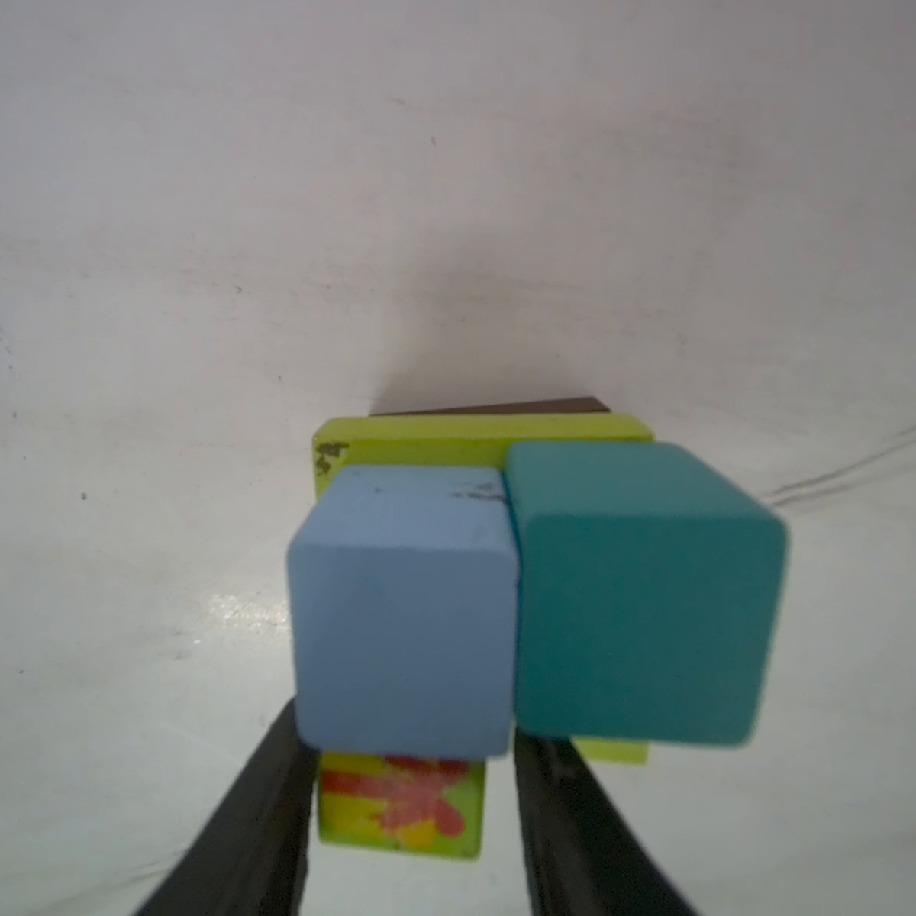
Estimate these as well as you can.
What 3D move, in the hand's own frame, puts the fingertips on the green red-marked cube located at column 401, row 807 (centimetres)? A rough figure will do.
Left by 0 cm, down by 0 cm, back by 1 cm
